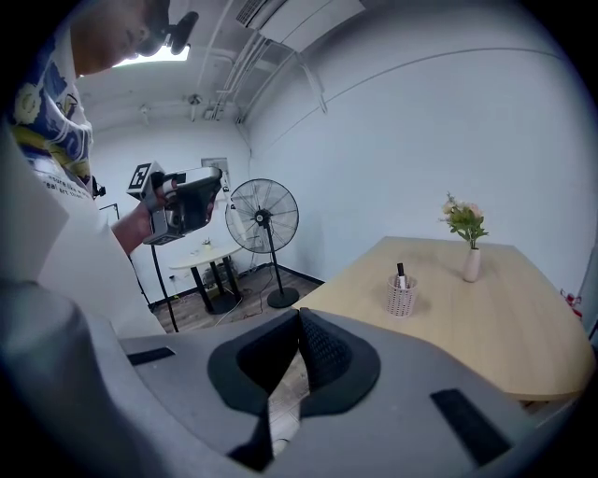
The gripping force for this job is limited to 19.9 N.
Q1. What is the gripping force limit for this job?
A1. 19.9 N

Q2. Compared with the standing fan at pixel (262, 217), is point (261, 257) closer to the camera? (yes/no)
A2. No

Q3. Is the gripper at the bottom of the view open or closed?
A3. The gripper looks closed, with its finger tips meeting.

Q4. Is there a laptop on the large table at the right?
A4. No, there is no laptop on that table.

Q5. Say the depth of point (377, 234). A rough figure will do.
A5. Approximately 4 feet

Q6. Distance between point (308, 227) and point (207, 162) please
A rough figure will do.
A6. Approximately 7 feet

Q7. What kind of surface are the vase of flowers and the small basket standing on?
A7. They are standing on a light wood-coloured tabletop.

